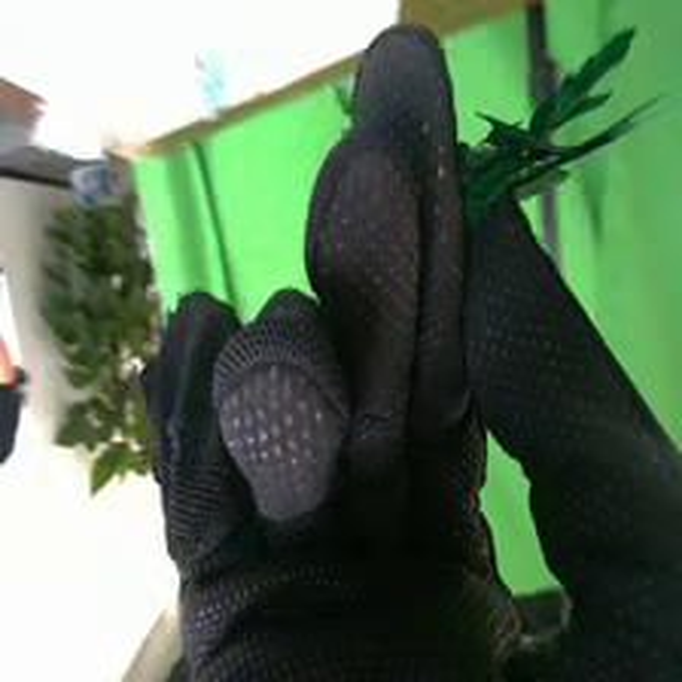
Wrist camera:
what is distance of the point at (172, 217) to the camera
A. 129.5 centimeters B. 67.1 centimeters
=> A
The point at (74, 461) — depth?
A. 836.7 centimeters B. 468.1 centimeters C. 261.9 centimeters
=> C
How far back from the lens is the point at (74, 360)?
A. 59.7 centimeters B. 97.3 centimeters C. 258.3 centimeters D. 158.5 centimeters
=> C
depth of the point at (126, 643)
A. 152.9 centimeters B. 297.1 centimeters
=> B
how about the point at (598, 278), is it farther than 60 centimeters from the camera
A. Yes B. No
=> A
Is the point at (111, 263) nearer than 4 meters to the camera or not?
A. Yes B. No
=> A
